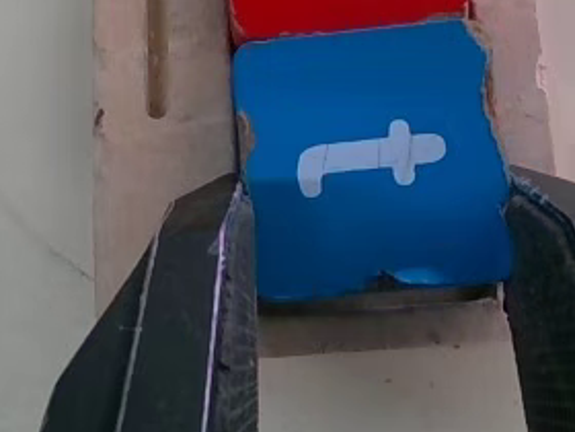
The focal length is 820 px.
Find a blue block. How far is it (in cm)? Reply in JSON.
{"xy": [374, 165], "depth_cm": 9.3}
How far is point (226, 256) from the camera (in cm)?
7.7
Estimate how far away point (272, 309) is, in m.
0.101
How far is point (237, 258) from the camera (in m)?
0.082
